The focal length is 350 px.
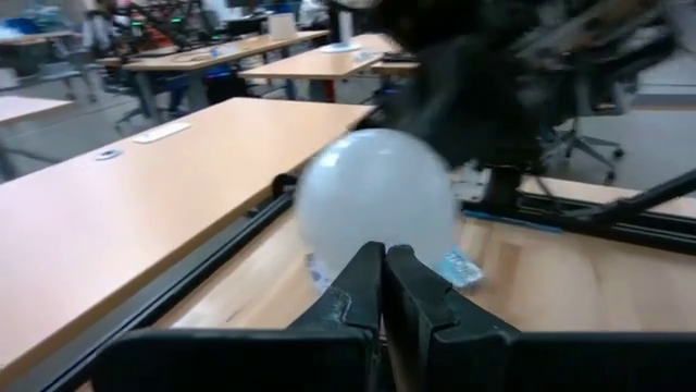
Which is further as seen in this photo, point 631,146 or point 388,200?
point 631,146

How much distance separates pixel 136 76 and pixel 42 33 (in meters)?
2.065

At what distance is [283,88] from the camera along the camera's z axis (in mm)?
2968

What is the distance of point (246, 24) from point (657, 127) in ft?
10.747

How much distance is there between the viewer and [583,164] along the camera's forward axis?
1962mm

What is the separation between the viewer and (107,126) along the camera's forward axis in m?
3.445

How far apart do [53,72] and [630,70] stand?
503.1 centimetres

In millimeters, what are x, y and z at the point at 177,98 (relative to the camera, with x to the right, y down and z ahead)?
(-1515, -880, 3076)

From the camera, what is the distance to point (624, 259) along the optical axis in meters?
0.490

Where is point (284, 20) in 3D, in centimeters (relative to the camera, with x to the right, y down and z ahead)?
(-51.2, -138.6, 272.2)

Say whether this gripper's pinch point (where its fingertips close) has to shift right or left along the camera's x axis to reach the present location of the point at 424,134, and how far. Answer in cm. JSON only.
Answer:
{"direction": "right", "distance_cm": 2.7}

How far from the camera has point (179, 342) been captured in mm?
34

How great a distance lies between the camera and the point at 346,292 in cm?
7.2

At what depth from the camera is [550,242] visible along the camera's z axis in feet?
1.753

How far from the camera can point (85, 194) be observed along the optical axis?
0.823 metres

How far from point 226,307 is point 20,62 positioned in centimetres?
473.4

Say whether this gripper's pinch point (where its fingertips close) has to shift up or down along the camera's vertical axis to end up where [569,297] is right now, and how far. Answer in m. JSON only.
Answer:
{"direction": "down", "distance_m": 0.105}

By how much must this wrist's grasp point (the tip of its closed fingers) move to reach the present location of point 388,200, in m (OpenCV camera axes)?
(0.003, -0.018, 0.011)

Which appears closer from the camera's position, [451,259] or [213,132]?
[451,259]

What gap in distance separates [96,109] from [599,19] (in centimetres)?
486.9

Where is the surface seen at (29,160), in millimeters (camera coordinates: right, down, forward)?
(-2585, -308, 2811)

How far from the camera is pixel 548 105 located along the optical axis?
167mm

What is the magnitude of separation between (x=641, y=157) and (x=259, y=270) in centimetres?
234.0

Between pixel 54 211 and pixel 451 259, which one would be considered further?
pixel 54 211

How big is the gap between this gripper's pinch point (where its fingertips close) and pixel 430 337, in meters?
0.050

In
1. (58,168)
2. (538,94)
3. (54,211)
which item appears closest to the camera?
(538,94)

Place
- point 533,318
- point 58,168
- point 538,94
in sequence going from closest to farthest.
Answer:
point 538,94 < point 533,318 < point 58,168
